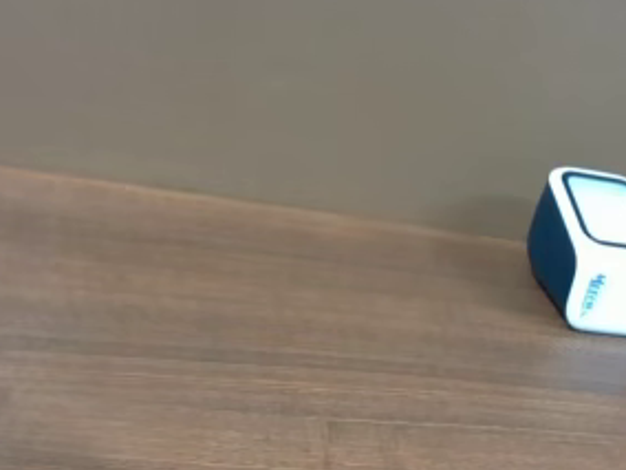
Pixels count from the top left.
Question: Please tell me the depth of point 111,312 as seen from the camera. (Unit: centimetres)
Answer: 44.0 centimetres.

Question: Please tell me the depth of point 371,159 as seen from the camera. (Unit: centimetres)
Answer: 62.4 centimetres.

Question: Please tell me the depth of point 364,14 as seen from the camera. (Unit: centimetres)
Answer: 57.1 centimetres.

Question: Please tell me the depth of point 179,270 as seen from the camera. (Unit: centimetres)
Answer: 50.0 centimetres.

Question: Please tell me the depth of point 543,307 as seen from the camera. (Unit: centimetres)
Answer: 55.3 centimetres.

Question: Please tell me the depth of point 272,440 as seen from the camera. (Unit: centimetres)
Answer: 36.2 centimetres.

